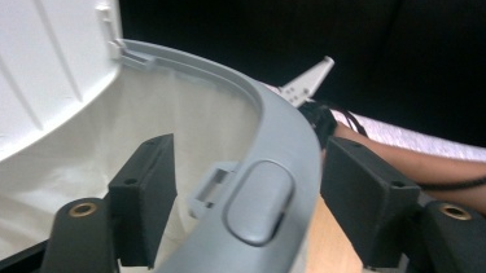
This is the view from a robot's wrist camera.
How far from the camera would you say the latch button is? 111 millimeters, roughly.
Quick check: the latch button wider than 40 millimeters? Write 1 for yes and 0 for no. 0
